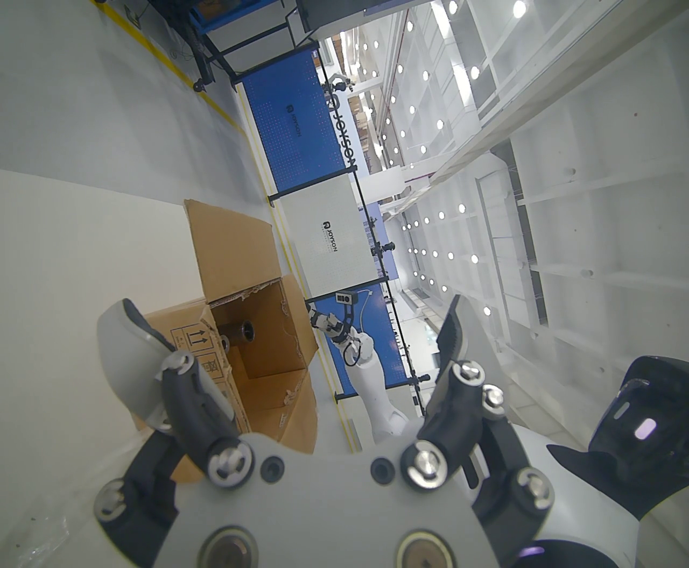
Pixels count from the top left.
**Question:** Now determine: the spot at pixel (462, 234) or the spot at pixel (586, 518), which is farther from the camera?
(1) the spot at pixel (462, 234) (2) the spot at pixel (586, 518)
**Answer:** (1) the spot at pixel (462, 234)

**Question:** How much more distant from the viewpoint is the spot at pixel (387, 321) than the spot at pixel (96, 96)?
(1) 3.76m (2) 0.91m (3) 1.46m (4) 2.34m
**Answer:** (4) 2.34m

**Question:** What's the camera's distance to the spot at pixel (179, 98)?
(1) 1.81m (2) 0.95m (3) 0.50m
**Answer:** (1) 1.81m

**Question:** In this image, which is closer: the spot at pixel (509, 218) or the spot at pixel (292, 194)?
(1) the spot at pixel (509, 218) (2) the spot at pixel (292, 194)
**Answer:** (2) the spot at pixel (292, 194)

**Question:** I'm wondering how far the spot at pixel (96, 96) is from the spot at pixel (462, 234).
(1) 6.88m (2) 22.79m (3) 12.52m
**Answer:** (1) 6.88m

